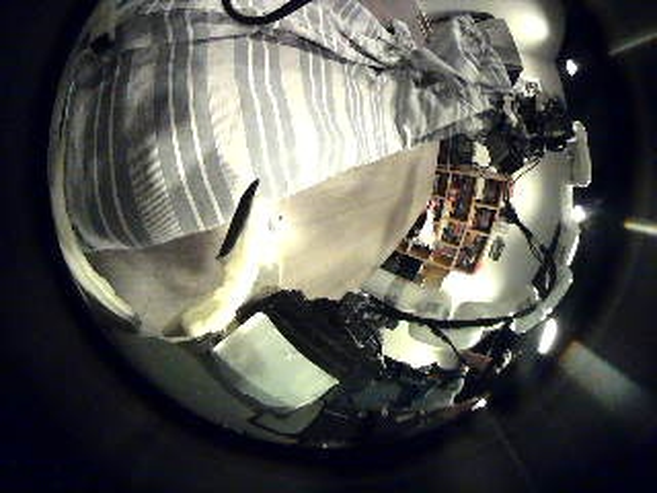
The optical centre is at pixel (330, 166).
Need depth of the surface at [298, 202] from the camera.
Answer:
159mm
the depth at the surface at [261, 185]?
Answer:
110mm
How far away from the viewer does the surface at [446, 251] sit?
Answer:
1947mm
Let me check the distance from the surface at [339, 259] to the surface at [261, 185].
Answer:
191mm
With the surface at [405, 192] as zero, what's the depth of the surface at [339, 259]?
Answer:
-174mm
